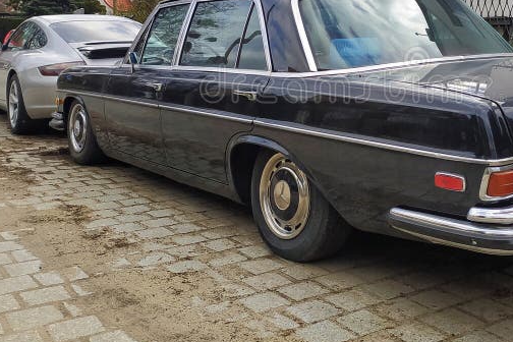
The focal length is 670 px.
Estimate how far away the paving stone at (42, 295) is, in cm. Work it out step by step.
Endpoints: (22, 299), (67, 292)
True size ≈ 23.0 cm
Size in the image = sqrt((67 - 22)^2 + (299 - 292)^2) = 46 px
Depth = focal length * true size / size in the image = 670 * 23.0 / 46 = 335.0 cm
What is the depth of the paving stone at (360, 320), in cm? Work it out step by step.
Endpoints: (337, 320), (383, 327)
True size ≈ 22.0 cm
Size in the image = sqrt((383 - 337)^2 + (327 - 320)^2) = 47 px
Depth = focal length * true size / size in the image = 670 * 22.0 / 47 = 313.6 cm
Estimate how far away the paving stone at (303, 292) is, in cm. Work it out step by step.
Endpoints: (278, 291), (329, 291)
True size ≈ 26.6 cm
Size in the image = 329 - 278 = 51 px
Depth = focal length * true size / size in the image = 670 * 26.6 / 51 = 349.5 cm
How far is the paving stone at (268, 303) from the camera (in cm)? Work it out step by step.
Endpoints: (244, 305), (285, 299)
True size ≈ 20.6 cm
Size in the image = sqrt((285 - 244)^2 + (305 - 299)^2) = 41 px
Depth = focal length * true size / size in the image = 670 * 20.6 / 41 = 336.6 cm
